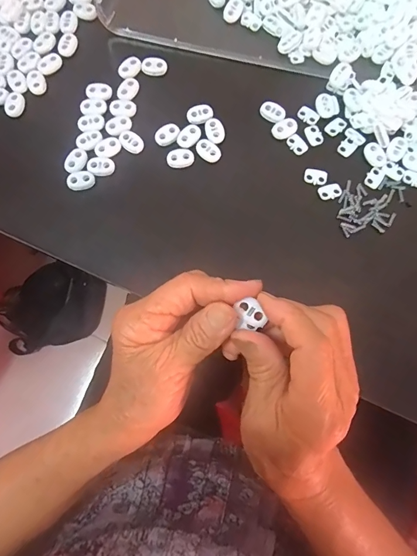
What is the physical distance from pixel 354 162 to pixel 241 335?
0.642 feet

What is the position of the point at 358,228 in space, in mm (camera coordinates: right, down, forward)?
(122, -40, 303)

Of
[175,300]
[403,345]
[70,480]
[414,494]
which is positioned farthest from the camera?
[414,494]

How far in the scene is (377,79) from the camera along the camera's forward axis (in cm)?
32.5

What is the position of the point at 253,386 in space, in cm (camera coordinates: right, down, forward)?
(2.6, 6.4, 22.0)

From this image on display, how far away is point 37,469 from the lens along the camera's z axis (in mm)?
249

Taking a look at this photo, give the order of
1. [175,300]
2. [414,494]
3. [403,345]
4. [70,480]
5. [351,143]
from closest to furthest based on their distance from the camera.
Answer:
[175,300]
[70,480]
[403,345]
[351,143]
[414,494]

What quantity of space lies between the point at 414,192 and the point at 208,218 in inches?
6.86

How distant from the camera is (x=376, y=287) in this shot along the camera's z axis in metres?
0.298

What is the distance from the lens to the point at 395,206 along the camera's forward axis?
308mm

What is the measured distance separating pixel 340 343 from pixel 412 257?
138mm

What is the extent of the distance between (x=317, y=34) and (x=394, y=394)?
310 mm

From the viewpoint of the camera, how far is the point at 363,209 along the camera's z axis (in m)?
0.306

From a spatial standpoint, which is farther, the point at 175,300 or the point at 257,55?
the point at 257,55

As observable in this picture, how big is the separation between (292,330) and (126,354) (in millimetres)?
95

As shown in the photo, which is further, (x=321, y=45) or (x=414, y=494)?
(x=414, y=494)

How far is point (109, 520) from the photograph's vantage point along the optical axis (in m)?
0.290

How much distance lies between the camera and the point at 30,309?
1010mm

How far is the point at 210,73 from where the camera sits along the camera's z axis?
0.333 meters

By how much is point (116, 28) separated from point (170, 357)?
308 mm

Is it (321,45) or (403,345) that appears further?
(321,45)

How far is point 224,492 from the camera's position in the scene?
31.5 centimetres

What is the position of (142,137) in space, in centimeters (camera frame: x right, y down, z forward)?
(-5.7, -11.9, 31.6)
